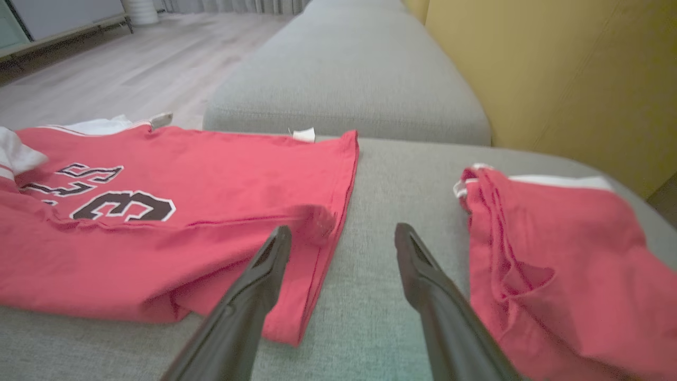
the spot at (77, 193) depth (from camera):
21.9 centimetres
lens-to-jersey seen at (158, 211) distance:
20.4 centimetres
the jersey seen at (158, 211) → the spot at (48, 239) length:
7.5 centimetres
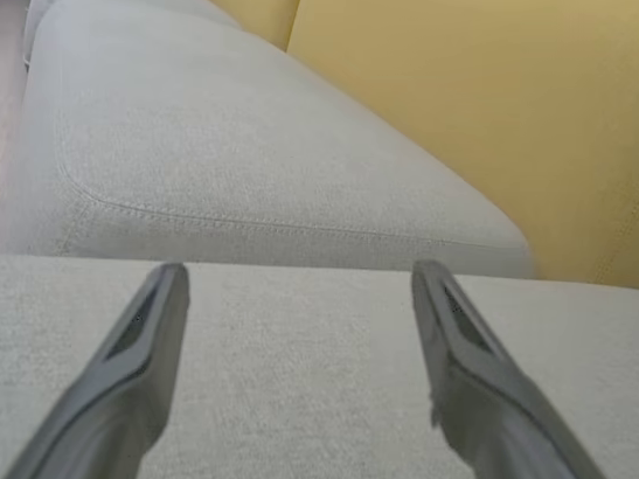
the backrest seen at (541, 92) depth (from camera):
77.1 centimetres
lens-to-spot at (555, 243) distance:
72.9 centimetres
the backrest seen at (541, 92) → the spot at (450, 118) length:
17.2 centimetres
